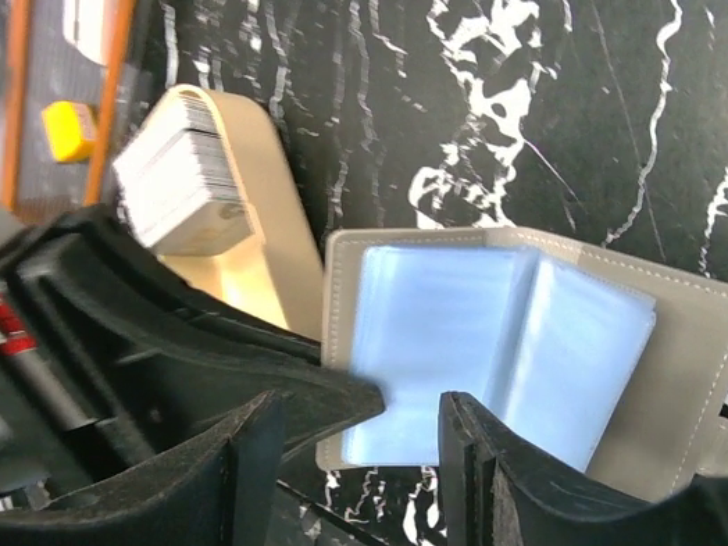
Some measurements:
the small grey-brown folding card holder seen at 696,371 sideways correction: 10.1 cm to the right
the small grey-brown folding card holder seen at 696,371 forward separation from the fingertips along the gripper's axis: 1.2 cm
